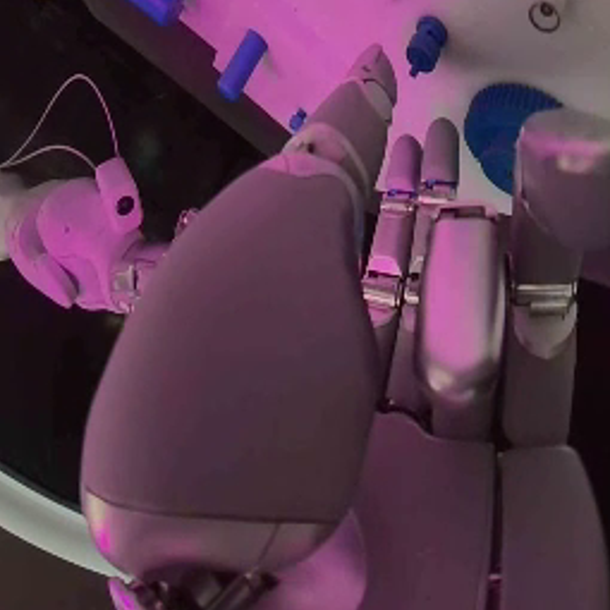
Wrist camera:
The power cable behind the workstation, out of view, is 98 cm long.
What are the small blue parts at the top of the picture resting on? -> They are resting on a pale surface tinted pink by the light.
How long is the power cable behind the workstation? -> 98 cm
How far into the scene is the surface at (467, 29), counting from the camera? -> 0.097 metres
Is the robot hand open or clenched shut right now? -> The hand looks open, with most of its fingers stretched out.
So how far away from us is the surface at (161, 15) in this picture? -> 0.178 metres
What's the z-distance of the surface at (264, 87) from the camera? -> 0.260 metres
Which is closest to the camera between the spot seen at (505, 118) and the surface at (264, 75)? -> the spot seen at (505, 118)
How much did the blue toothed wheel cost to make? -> I can't tell its cost from the photo.
